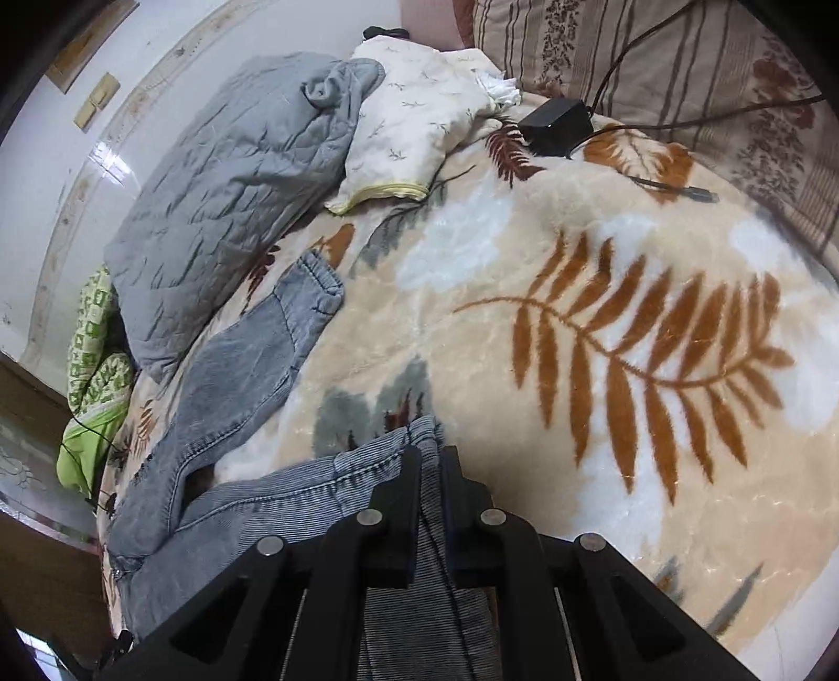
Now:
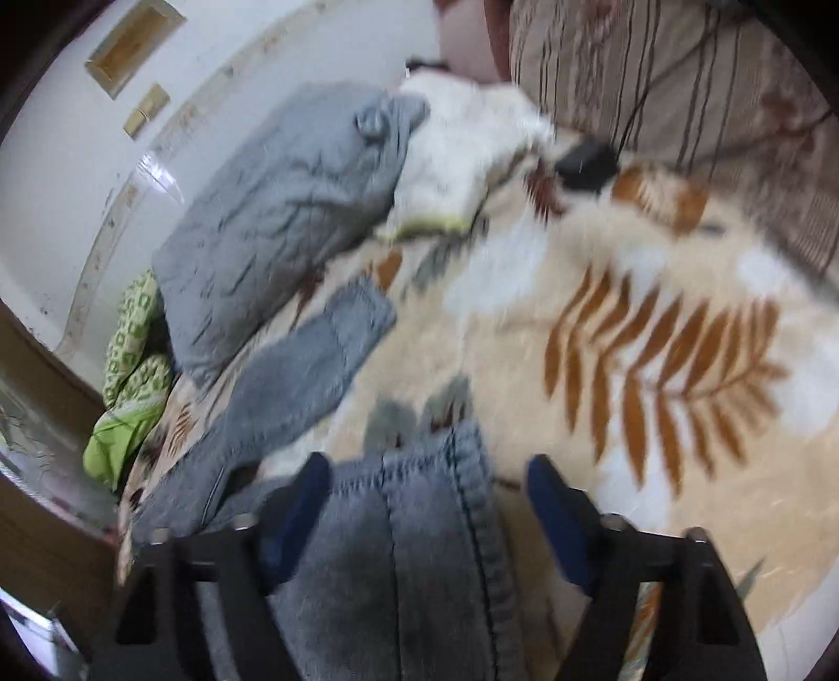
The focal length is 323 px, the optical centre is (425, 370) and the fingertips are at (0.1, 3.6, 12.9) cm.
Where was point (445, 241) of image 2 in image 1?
[400, 210]
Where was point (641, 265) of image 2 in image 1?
[623, 230]
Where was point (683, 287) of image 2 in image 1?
[673, 257]
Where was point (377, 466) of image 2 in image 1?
[329, 469]
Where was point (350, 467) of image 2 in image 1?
[301, 470]
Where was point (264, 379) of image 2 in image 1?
[213, 373]
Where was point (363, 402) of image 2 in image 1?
[311, 394]
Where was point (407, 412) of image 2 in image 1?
[358, 405]
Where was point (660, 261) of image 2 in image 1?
[645, 226]
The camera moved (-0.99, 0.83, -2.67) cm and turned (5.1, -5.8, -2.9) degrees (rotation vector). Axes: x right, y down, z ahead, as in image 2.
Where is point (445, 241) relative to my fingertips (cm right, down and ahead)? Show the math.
In image 1: (400, 210)
Lens distortion: small
With the camera's turn undone = (400, 210) rotated by (-5.1, 5.8, 2.9) degrees = (440, 244)
Parallax in x = 440 - 445 = -5 px, too small to triangulate
Depth ≈ 31.5 cm
Right of the camera ≈ 2.1 cm
Down from the camera ≈ -13.4 cm
From the fingertips = (right, down, depth) - fingertips = (2.1, -13.4, 31.5) - (0.1, 3.6, 12.9) = (2.0, -17.0, 18.6) cm
Between the fingers? no
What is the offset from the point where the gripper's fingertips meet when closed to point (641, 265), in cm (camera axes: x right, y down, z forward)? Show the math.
In image 1: (623, 230)
Lens distortion: too large to triangulate
Depth ≈ 15.8 cm
Right of the camera ≈ 13.3 cm
Down from the camera ≈ -6.5 cm
From the fingertips = (right, down, depth) - fingertips = (13.3, -6.5, 15.8) - (0.1, 3.6, 12.9) = (13.2, -10.1, 2.9) cm
Between the fingers? no
